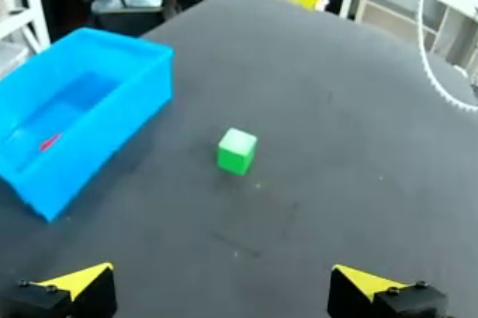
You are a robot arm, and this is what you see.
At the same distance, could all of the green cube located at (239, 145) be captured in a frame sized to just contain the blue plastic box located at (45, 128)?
yes
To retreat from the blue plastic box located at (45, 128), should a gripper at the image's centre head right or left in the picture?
right
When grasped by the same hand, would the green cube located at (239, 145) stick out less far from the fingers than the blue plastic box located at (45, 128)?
yes
